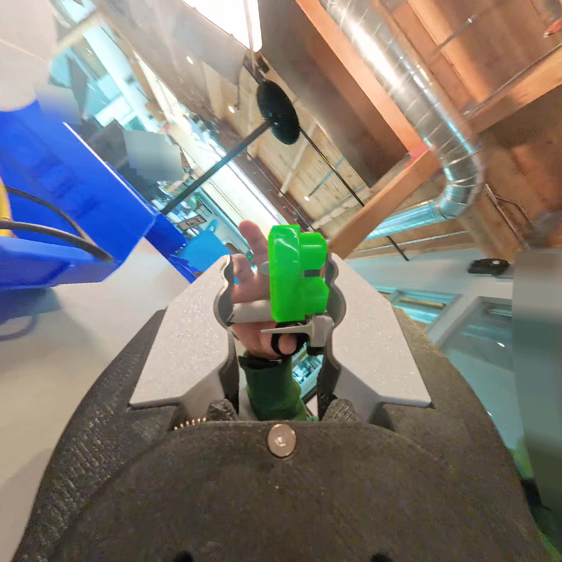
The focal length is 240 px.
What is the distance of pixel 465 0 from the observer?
1643 millimetres

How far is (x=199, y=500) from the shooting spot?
0.04 m

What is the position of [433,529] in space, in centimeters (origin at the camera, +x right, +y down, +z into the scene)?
(2.5, 4.1, 3.9)

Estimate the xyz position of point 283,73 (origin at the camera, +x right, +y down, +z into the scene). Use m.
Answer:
(0.019, -1.806, 2.050)

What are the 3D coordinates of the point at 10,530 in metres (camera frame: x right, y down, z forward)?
(-0.100, 0.092, 0.087)

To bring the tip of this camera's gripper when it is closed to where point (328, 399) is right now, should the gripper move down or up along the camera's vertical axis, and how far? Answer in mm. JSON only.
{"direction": "down", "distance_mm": 100}

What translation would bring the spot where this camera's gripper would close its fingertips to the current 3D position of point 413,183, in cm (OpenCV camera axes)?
(110.2, -79.8, 181.4)

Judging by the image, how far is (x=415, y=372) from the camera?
68 millimetres

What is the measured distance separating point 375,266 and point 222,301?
474.3 cm

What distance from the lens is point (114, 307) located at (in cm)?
25.6

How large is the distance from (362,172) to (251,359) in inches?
90.87

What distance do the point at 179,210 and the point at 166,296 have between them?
16.559ft

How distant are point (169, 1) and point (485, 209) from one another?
8.622ft

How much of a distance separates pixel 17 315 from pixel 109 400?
0.16m

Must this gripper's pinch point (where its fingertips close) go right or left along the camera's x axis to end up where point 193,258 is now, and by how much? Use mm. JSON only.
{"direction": "left", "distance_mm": 334}

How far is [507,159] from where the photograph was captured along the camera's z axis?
2.11 metres

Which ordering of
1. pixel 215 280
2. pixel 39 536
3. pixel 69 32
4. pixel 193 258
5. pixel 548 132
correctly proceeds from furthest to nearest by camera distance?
1. pixel 69 32
2. pixel 548 132
3. pixel 193 258
4. pixel 215 280
5. pixel 39 536

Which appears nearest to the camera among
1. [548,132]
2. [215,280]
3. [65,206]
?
[215,280]

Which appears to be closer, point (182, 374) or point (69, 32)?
point (182, 374)

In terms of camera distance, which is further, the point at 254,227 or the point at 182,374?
the point at 254,227

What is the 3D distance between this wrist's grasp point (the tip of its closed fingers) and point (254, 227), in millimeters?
87

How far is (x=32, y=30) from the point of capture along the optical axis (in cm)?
12.7

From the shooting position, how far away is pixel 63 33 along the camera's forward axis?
436.0 centimetres

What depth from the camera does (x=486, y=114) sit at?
1689mm

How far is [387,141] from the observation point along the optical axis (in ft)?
7.05

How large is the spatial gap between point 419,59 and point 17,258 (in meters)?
2.23

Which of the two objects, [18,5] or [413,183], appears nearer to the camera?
[18,5]
